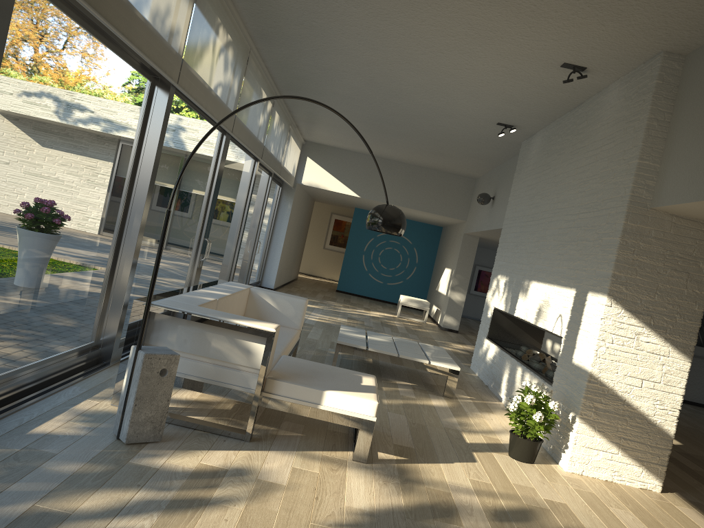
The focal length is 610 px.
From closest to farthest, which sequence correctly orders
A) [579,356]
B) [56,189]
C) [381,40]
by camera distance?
[56,189] → [579,356] → [381,40]

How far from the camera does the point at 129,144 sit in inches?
166

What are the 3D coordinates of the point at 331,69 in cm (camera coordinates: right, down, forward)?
(-23, -203, 663)

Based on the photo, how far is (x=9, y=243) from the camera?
3.04 meters

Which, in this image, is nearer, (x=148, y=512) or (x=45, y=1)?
(x=148, y=512)

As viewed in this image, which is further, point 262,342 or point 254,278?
point 254,278

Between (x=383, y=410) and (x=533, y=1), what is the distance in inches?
125

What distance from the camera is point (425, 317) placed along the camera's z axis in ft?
41.3

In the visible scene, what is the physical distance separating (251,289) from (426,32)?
268 cm

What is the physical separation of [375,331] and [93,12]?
23.7 feet

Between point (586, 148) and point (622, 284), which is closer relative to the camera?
point (622, 284)

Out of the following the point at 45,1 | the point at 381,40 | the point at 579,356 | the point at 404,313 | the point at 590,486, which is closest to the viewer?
the point at 45,1

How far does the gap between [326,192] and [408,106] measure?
5.49 m

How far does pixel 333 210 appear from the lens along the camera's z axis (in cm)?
1931

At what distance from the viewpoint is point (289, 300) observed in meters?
5.57

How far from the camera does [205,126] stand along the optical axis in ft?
18.3

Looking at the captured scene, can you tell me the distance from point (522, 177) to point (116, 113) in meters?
5.18

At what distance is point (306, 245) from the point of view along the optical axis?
19334mm

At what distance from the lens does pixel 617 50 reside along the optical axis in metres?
4.46

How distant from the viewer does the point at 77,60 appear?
329 centimetres

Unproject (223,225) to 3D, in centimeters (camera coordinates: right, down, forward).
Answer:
(-151, -35, 714)

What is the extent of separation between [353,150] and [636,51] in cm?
776

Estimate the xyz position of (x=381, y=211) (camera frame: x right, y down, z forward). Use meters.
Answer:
(0.20, -0.30, 4.11)
